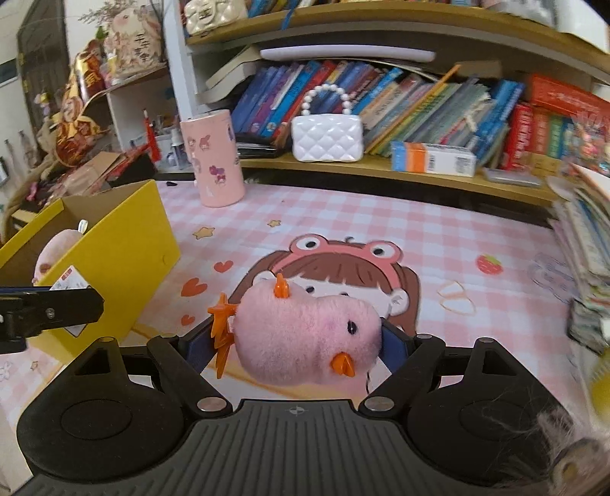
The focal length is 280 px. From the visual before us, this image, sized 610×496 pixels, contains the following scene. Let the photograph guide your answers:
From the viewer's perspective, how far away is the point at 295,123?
0.458 metres

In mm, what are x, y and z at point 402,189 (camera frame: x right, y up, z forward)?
(188, 112, 466)

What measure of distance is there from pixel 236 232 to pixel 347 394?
0.279 metres

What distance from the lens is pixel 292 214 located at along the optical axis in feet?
1.402

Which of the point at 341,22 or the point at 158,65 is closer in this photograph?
the point at 341,22

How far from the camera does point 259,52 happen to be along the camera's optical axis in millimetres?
462

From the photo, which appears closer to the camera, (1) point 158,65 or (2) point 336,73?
(2) point 336,73

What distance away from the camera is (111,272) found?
0.242 metres

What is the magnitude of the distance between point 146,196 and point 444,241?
0.371 meters

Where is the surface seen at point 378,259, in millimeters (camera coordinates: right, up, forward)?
(98, -6, 322)

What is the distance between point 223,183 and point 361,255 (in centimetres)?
26.2

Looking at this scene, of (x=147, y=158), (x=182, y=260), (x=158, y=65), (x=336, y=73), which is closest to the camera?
(x=182, y=260)

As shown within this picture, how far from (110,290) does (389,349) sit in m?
0.260

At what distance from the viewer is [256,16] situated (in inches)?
15.36

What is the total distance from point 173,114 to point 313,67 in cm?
53.8

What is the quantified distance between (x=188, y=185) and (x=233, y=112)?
0.627 feet

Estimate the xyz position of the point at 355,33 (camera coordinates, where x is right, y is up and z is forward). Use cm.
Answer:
(11.4, 40.8, 40.5)

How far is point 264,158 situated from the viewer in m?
0.544

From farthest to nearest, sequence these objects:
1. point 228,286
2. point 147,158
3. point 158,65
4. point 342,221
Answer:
point 147,158
point 158,65
point 342,221
point 228,286

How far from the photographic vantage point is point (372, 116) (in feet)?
1.484

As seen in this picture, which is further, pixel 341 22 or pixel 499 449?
pixel 341 22

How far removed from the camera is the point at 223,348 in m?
0.115

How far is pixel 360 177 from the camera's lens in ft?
1.577
